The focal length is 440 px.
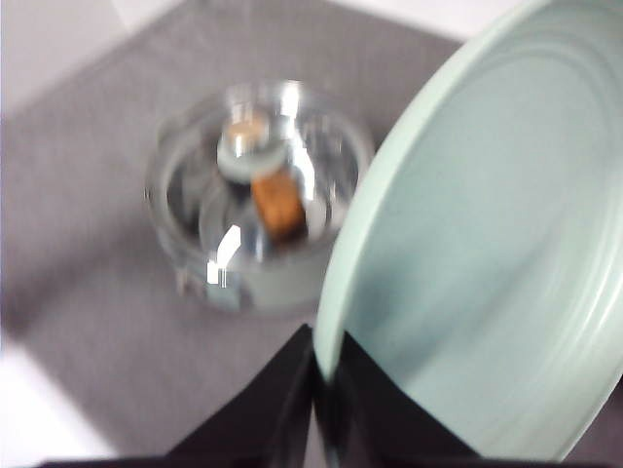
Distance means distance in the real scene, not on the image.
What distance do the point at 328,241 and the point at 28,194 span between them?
518mm

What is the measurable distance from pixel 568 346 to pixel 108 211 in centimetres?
60.2

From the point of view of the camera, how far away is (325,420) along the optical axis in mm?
104

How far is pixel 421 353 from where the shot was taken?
0.159 metres

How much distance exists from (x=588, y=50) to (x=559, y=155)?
0.038m

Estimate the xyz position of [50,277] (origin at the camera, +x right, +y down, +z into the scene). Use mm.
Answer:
(-354, 59, 581)

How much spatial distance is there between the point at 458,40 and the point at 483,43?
0.743 m

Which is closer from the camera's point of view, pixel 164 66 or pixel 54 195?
pixel 54 195

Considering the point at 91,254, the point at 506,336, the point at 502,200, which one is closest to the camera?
the point at 502,200

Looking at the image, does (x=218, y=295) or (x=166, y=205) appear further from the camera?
(x=166, y=205)

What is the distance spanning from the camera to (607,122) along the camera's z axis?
0.551ft

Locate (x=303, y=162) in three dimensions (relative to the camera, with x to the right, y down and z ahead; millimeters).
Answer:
(-20, -87, 544)

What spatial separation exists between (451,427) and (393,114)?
1.844 feet

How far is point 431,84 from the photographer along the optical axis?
0.092m

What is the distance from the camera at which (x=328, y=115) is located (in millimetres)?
493

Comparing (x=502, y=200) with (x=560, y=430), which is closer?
(x=502, y=200)

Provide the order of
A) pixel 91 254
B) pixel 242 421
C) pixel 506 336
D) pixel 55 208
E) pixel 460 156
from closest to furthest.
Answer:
1. pixel 242 421
2. pixel 460 156
3. pixel 506 336
4. pixel 91 254
5. pixel 55 208

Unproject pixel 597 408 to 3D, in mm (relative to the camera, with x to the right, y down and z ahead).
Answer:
(125, 79, 199)

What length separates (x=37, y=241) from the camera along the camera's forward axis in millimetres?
616

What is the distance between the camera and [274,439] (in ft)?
0.232

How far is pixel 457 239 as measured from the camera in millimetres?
149

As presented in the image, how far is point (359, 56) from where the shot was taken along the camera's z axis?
29.76 inches

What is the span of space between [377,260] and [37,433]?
0.520m
